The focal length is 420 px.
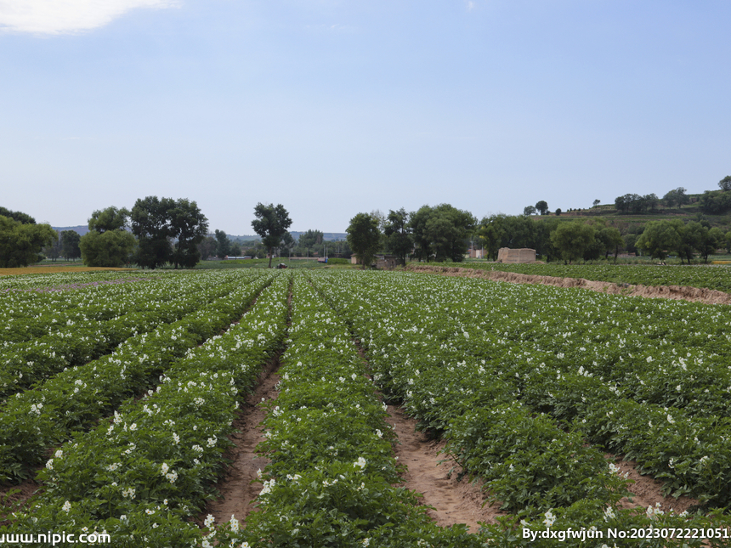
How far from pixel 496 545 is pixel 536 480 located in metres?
1.43

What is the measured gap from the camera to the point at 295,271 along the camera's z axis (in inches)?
3008

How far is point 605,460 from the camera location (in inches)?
223

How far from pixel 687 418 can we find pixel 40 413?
33.0ft

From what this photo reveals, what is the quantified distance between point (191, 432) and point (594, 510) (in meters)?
5.32

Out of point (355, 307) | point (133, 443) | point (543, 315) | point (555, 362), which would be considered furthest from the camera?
point (355, 307)

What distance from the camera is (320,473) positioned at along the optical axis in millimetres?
4791

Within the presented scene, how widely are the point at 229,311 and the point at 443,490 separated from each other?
52.4ft

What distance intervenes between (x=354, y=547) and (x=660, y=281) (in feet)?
118

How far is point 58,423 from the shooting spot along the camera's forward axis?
22.2 ft

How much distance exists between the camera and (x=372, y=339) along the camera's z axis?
13.7m

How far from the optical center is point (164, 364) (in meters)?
11.0

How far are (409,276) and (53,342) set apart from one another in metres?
39.1

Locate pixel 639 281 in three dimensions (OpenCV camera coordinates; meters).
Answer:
(21.37, 0.63, 33.45)

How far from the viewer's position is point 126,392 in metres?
9.26

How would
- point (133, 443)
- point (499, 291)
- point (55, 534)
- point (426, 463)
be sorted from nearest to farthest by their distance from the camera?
point (55, 534) → point (133, 443) → point (426, 463) → point (499, 291)

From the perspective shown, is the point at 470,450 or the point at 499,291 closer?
the point at 470,450

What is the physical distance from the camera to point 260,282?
40.3m

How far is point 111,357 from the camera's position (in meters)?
10.2

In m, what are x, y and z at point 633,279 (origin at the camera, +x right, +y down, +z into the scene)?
(21.54, 0.52, 34.46)

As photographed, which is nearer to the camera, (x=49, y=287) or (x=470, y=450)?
(x=470, y=450)

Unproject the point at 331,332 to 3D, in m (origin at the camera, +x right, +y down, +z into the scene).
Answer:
(-1.14, 1.98, 14.10)

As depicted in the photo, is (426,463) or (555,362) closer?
(426,463)
